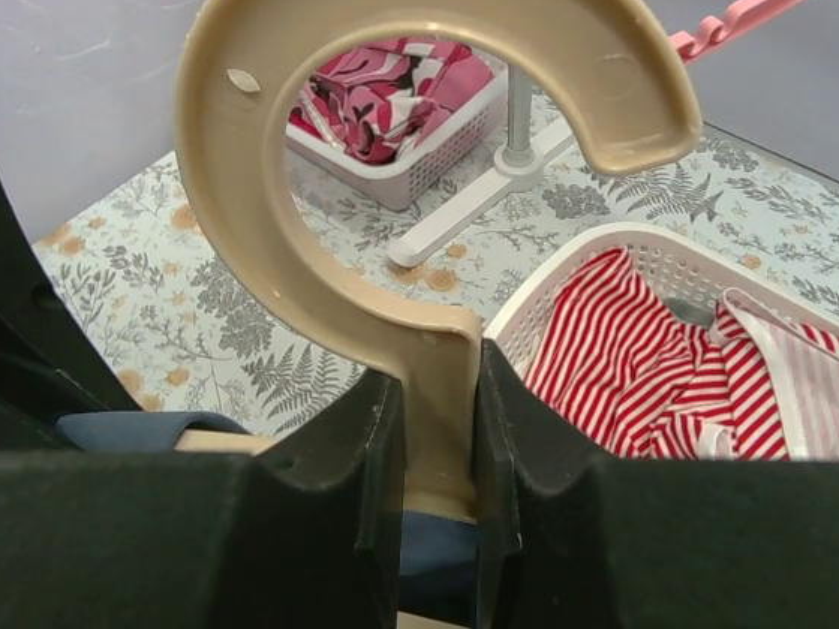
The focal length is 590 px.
[request] What is the distance between the camera and the white basket at [643, 247], in inches? Roughly is fine. Just the number.
[reply] 21
[request] how far to the curved hook at [420, 0] from the fingertips
I need it in inches. Roughly is fine. Just the number.
[reply] 4
[request] How far left or right of the fingertips is the white basket at [643, 247], in inches? Roughly is fine.
[reply] 7 to the right
